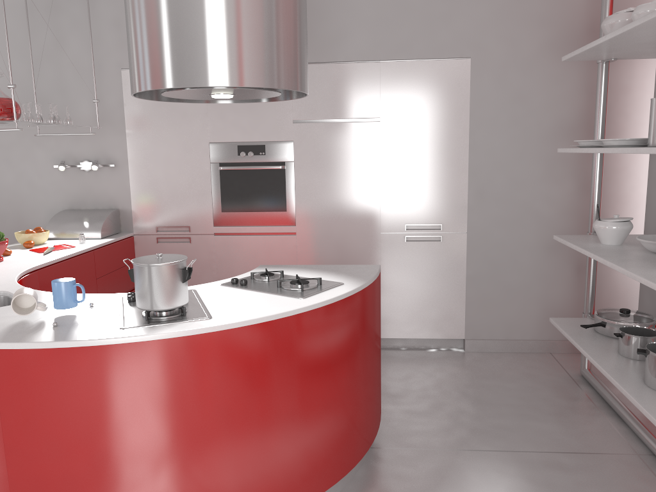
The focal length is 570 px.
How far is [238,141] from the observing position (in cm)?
398

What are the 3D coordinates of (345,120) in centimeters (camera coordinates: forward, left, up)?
(391, -12, 87)

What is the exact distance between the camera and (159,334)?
181 centimetres

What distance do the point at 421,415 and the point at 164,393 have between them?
5.61 feet

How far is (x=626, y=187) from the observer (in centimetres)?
381

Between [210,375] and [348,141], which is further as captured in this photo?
[348,141]

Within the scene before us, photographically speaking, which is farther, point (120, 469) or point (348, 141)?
point (348, 141)

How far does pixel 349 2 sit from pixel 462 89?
946 mm

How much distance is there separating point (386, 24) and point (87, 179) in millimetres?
2373

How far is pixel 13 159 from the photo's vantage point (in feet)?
13.6

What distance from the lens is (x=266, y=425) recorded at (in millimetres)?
2034

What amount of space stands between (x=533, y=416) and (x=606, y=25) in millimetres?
2083

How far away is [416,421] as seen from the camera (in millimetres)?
3049

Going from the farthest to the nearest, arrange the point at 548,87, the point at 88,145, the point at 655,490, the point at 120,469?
the point at 88,145 > the point at 548,87 > the point at 655,490 > the point at 120,469

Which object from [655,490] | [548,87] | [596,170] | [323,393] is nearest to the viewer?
[323,393]

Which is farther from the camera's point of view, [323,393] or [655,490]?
[655,490]

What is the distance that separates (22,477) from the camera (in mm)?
1817

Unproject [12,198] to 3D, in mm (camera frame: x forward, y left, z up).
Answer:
(4190, 2327, 347)

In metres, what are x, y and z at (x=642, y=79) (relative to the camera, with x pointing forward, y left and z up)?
(3.69, -2.05, 1.08)

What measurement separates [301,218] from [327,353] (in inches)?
76.3

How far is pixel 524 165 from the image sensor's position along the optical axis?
384cm

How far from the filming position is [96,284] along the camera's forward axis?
3601 mm

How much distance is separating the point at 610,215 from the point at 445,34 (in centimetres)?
165
